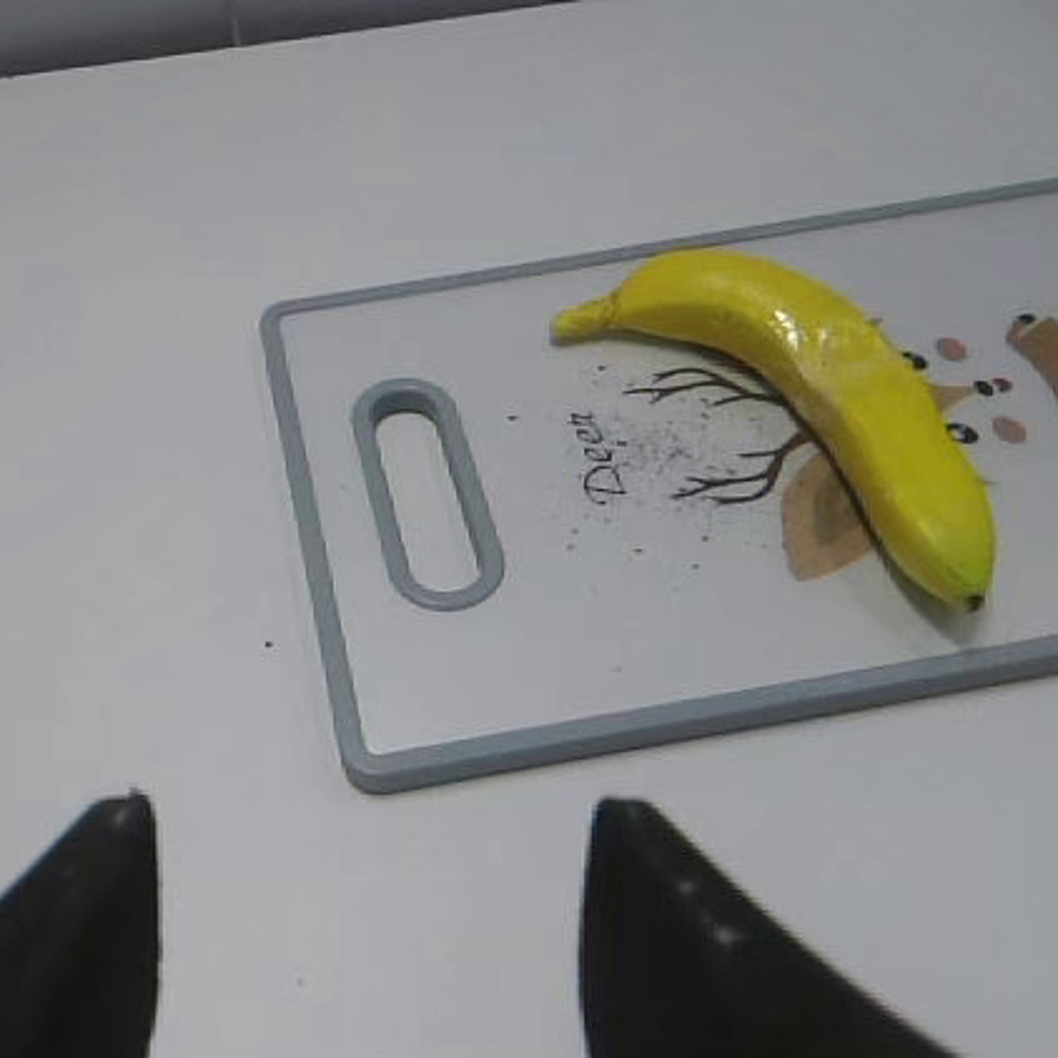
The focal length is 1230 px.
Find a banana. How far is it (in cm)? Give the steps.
Position in the image: (733, 302)
Opposite edges: (632, 274), (992, 515)
Span in the image = √((992 − 632)² + (515 − 274)²) = 433 px
Physical span ≈ 15.9 cm
Depth = focal length × physical span / span in the image = 1230 × 15.9 / 433 = 45.2 cm
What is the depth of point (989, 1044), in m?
0.322
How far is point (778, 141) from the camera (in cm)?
56.3
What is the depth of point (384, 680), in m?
0.393
